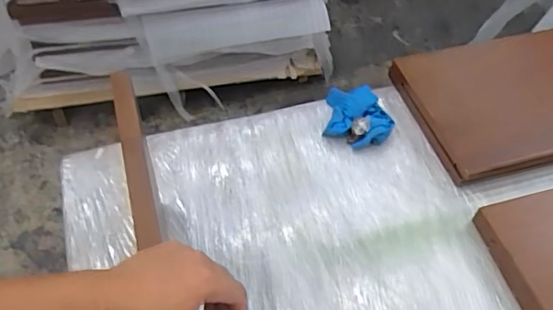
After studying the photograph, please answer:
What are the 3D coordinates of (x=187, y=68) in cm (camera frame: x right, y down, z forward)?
(-35.3, -34.3, 217.7)

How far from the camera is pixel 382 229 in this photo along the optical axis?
3.258 ft

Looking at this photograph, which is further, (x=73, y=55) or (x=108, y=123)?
(x=108, y=123)

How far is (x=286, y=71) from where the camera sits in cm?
225.4

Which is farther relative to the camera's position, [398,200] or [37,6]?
[37,6]

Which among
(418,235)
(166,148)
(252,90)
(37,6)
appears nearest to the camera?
(418,235)

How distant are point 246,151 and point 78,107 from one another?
4.132 ft

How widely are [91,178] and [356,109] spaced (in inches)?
21.38

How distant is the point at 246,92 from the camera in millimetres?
2268

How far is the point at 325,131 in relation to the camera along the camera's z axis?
1.126 m

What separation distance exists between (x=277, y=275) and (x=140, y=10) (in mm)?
1343

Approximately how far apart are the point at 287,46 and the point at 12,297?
1822mm

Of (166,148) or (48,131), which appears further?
(48,131)

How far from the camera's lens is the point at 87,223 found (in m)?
1.027

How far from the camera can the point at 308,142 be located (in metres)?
1.133

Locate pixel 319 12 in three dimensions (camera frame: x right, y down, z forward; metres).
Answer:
(0.168, -0.555, 2.138)

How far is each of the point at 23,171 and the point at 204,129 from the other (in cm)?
126.0

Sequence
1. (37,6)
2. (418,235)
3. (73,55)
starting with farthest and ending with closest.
(73,55), (37,6), (418,235)

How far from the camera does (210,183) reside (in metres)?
1.066

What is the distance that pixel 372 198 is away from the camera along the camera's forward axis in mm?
1030

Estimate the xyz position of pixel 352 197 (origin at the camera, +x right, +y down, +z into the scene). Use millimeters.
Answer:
(142, 81, 1032)

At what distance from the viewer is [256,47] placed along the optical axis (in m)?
2.162

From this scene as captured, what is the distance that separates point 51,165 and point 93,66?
424 millimetres
